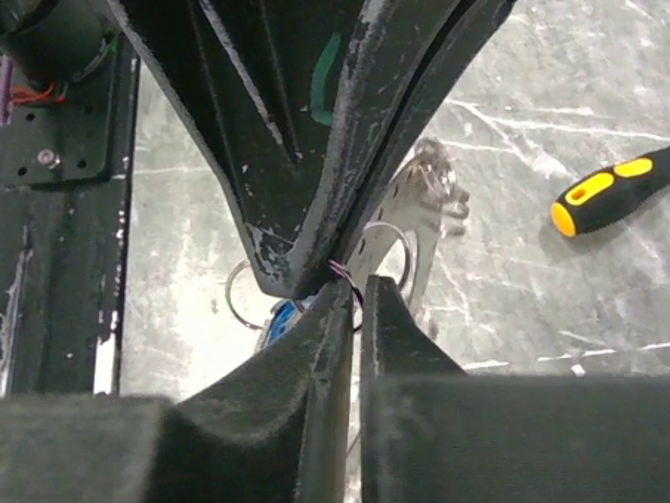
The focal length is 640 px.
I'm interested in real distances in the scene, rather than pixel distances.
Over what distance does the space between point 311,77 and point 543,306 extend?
273mm

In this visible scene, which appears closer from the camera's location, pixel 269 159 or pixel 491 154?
pixel 269 159

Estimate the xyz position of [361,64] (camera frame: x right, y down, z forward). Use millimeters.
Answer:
(4, -28, 93)

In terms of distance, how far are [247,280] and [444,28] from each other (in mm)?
297

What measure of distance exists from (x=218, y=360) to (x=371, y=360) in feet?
0.962

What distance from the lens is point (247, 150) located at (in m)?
0.133

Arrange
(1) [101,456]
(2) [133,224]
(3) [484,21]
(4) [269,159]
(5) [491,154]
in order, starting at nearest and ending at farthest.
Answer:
(1) [101,456] < (3) [484,21] < (4) [269,159] < (5) [491,154] < (2) [133,224]

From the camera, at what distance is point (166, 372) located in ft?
1.238

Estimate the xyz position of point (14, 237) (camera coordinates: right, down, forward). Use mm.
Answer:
(-200, -9, 417)

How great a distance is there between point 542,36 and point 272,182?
1.103 feet

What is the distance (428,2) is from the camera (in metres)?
0.088

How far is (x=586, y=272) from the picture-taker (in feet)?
1.157

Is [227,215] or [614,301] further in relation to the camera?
[227,215]

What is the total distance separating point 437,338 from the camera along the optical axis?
35.6 centimetres

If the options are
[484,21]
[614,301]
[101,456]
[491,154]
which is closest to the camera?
[101,456]

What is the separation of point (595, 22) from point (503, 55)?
2.57 inches

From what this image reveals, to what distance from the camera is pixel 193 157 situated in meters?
0.419

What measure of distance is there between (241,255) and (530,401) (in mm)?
365

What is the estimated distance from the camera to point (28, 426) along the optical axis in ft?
0.115

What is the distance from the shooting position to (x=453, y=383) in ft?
0.113

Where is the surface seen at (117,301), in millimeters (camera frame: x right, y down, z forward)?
(-129, 29, 396)

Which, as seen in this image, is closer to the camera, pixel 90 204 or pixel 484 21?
pixel 484 21

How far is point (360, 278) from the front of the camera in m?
0.153
